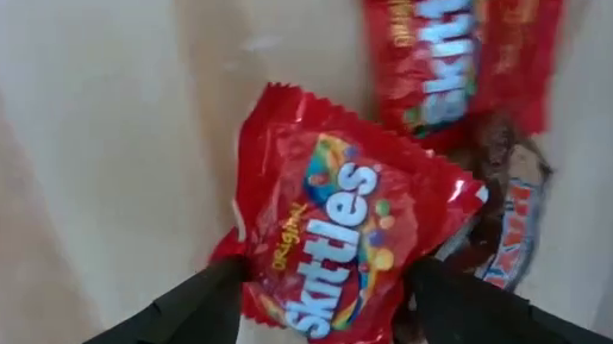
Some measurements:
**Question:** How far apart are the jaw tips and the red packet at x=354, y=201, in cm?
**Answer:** Approximately 2.4 cm.

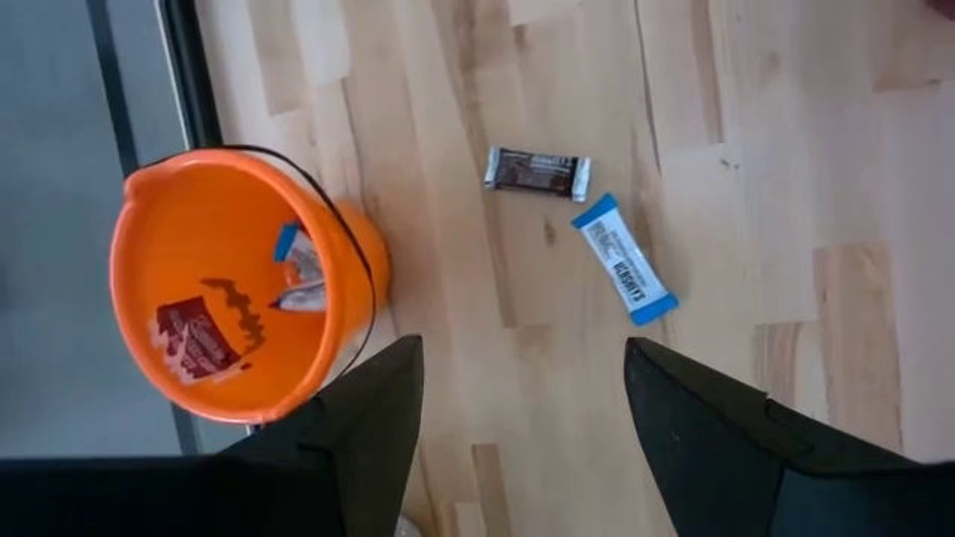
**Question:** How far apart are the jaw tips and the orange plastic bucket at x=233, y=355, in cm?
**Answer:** Approximately 31.3 cm.

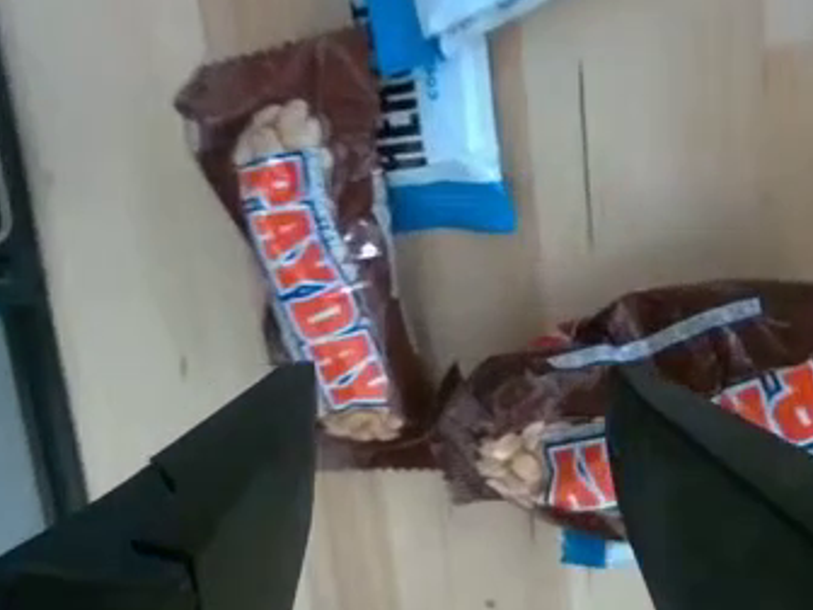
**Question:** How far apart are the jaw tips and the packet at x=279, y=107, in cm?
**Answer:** Approximately 7.8 cm.

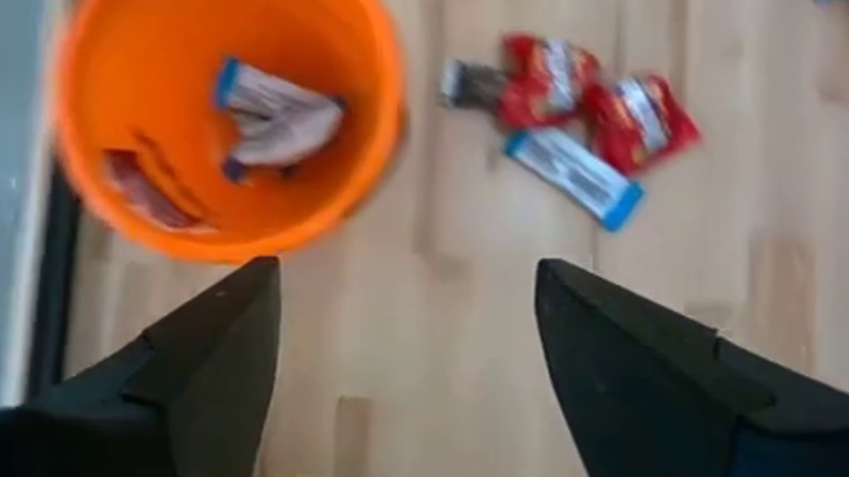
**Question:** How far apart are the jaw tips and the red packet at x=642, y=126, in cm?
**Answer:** Approximately 33.5 cm.

